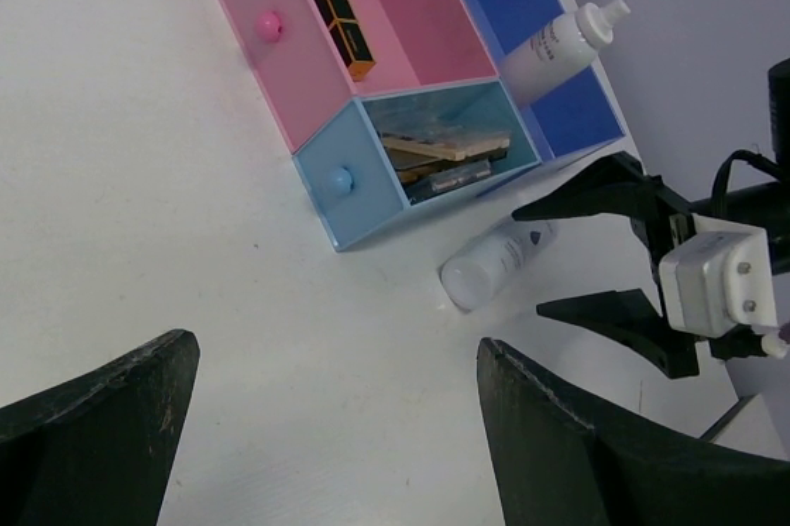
tcp to the white bottle at (x=570, y=41) along the approach axis, how far
Give it in centimeters. Round it.
32 centimetres
is the white bottle at (x=570, y=41) left of the jaws
Return a boolean.
false
